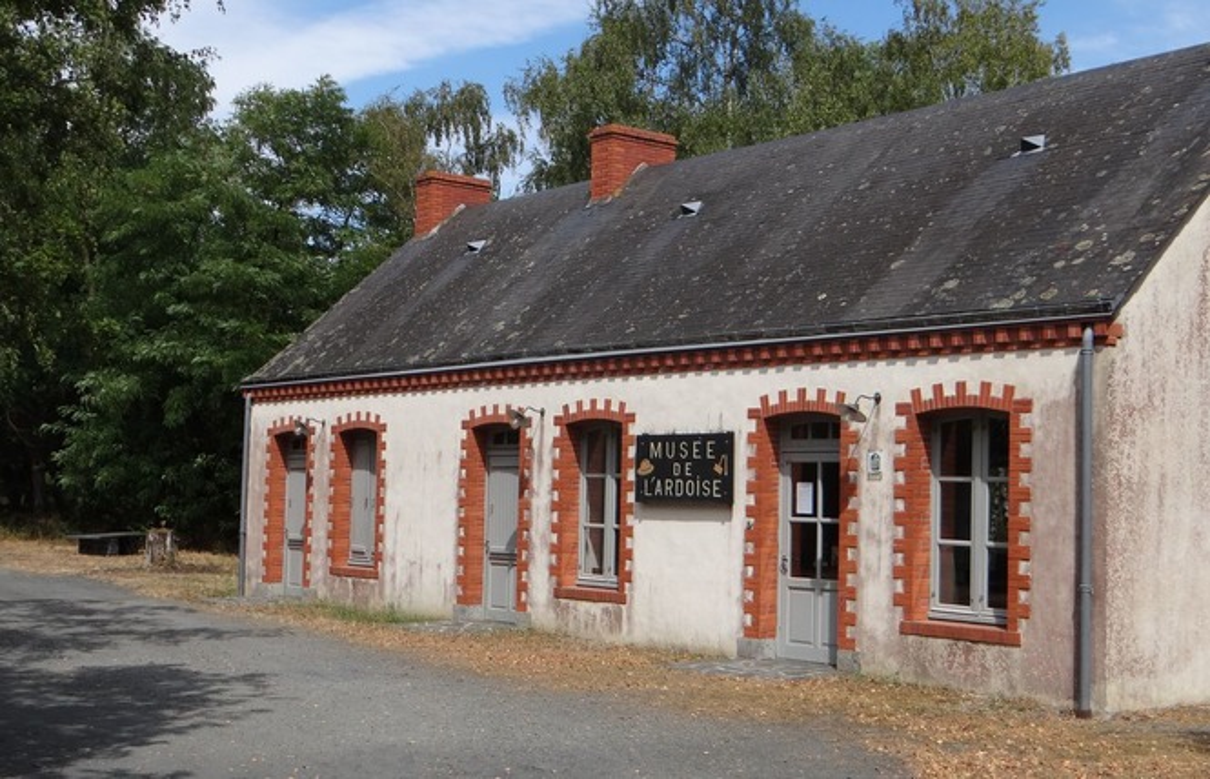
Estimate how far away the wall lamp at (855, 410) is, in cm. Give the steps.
Endpoints: (840, 415), (881, 393)
True span ≈ 43.4 cm
Span in the image = sqrt((881 - 840)^2 + (415 - 393)^2) = 47 px
Focal length ≈ 1570 px
Distance from the camera = focal length * true span / span in the image = 1570 * 43.4 / 47 = 1449.7 cm
